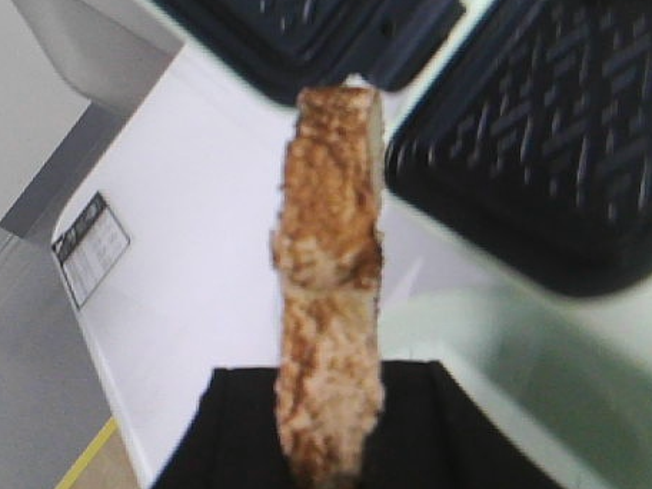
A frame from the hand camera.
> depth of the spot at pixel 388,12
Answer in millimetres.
301mm.
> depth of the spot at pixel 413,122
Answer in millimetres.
294mm.
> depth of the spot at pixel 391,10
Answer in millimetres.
301mm.
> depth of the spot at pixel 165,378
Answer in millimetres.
439mm.
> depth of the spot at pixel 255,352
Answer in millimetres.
392mm.
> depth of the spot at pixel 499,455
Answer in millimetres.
91mm.
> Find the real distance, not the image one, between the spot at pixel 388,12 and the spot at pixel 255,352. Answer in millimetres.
195mm.
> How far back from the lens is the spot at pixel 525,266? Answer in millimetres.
222mm.
